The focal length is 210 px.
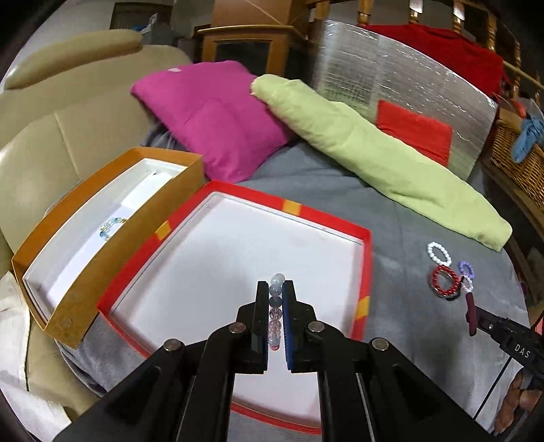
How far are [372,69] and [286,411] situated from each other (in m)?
1.151

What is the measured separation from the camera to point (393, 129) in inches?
29.39

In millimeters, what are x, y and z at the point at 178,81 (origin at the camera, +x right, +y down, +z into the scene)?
(-210, -342, 344)

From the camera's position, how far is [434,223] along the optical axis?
406 mm

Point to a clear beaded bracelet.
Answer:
(276, 308)

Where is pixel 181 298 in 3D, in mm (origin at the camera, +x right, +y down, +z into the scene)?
(-102, 73, 211)

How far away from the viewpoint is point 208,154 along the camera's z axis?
360mm

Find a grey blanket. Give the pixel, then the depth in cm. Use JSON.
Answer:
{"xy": [408, 340], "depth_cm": 19.7}

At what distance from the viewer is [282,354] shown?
17.9 centimetres

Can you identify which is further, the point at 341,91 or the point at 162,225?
the point at 341,91

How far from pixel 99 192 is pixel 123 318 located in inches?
8.94

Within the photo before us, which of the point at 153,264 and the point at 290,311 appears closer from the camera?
the point at 290,311

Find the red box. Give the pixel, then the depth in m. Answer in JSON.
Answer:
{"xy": [364, 272], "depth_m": 0.243}

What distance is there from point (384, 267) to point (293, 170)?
0.276 metres

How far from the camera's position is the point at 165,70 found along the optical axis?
0.339 metres

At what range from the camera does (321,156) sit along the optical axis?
0.487 m

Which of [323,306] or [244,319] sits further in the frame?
[323,306]

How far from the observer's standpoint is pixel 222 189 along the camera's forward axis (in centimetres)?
33.4

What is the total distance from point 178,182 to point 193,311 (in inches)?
7.71

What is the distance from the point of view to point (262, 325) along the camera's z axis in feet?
0.254
